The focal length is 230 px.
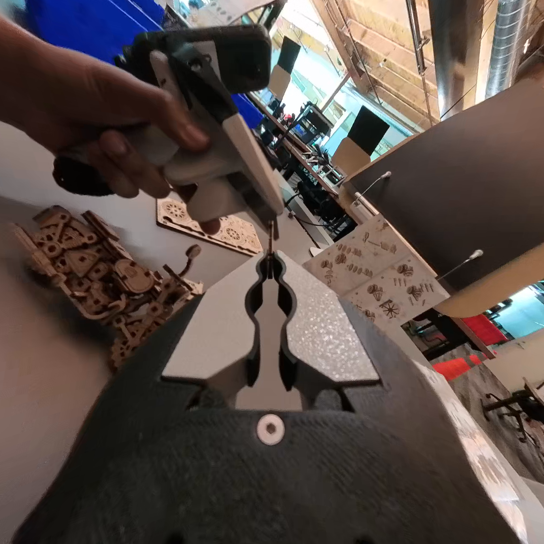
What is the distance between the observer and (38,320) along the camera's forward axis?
0.134 metres

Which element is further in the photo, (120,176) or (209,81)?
(120,176)

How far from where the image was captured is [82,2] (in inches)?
13.30

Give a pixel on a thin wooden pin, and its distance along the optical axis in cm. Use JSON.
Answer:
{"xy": [271, 238], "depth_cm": 16.0}

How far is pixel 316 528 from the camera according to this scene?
3.8 centimetres

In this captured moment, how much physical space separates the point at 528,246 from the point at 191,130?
0.495 m

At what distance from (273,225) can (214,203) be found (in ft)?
0.172

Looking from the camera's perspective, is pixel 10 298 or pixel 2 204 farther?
pixel 2 204

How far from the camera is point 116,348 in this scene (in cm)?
14.1

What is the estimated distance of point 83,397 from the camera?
0.126 metres

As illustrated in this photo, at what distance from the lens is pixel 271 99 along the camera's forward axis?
309.1 centimetres

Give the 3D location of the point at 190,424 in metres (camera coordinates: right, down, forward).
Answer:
(-0.018, 0.034, 0.051)

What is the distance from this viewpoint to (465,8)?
2.316 m

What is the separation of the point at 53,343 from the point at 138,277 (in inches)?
2.28

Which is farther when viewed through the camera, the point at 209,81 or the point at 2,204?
the point at 2,204

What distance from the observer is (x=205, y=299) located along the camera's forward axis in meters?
0.092

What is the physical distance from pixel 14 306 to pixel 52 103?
126 mm

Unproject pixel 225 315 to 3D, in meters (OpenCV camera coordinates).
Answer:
(-0.017, 0.016, 0.084)
